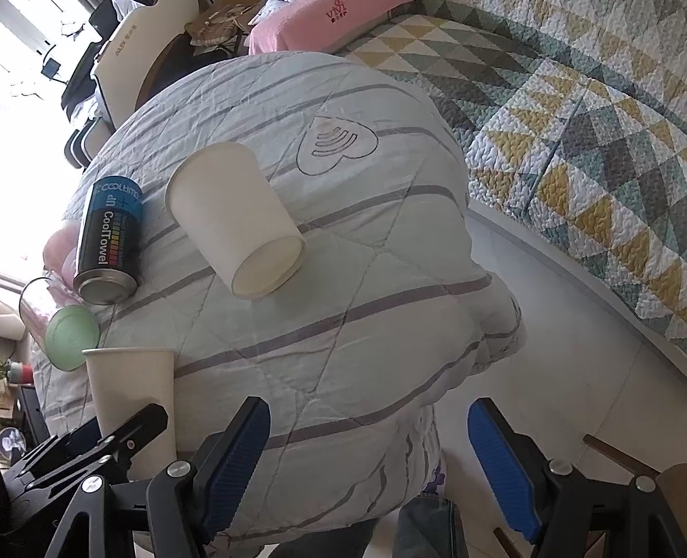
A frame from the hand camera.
Question: Tell me the distance from the viewpoint to the surface at (402, 474). No need to be exact.
Answer: 291 millimetres

Question: Report the depth difference of the surface at (558, 143) with respect to the surface at (218, 334). No need to be exact.
Answer: 329 millimetres

Question: camera to the surface at (468, 120) distance pls
No need to be exact.
Answer: 641 millimetres

Question: So how far away from us is the surface at (528, 70) in this picture? No need to be exact.
Answer: 662 millimetres

